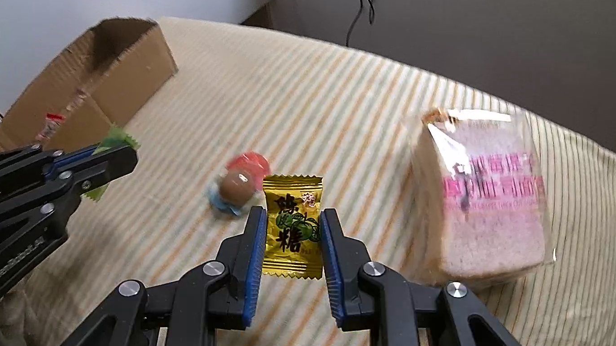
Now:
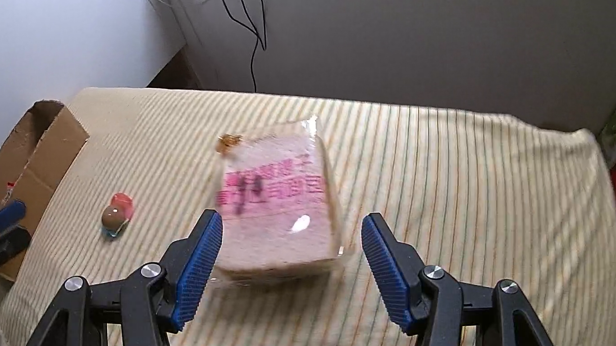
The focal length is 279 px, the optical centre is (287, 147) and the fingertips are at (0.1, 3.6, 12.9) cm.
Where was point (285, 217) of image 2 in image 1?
[510, 218]
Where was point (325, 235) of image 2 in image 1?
[540, 240]
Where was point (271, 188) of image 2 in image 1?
[502, 183]
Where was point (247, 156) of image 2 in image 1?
[463, 141]
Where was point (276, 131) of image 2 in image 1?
[484, 121]
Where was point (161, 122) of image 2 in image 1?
[301, 71]
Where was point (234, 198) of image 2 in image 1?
[461, 188]
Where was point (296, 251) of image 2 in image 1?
[521, 254]
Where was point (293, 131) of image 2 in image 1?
[499, 125]
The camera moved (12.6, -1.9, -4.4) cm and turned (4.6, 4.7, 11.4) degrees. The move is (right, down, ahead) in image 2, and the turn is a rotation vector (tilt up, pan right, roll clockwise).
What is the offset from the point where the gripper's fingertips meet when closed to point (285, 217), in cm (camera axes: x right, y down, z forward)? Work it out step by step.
Same point in image 1: (510, 218)
Lens distortion: too large to triangulate
Depth: about 16.2 cm
Right of the camera = (x - centre x) * depth / focal length = (285 - 287) * 16.2 / 279 = -0.1 cm
Down from the camera = (y - centre y) * depth / focal length = (217 - 147) * 16.2 / 279 = 4.1 cm
Offset = (right, down, depth) - fingertips = (-0.1, 4.1, 16.2) - (0.1, 3.6, 12.9) = (-0.2, 0.5, 3.3) cm
Between the fingers? no
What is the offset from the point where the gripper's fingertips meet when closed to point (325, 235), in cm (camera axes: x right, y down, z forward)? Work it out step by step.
Same point in image 1: (540, 240)
Lens distortion: too large to triangulate
Depth: about 15.0 cm
Right of the camera: about 2.1 cm
Down from the camera: about 5.0 cm
Offset = (right, down, depth) - fingertips = (2.1, 5.0, 15.0) - (0.1, 3.6, 12.9) = (2.0, 1.4, 2.1) cm
Between the fingers? no
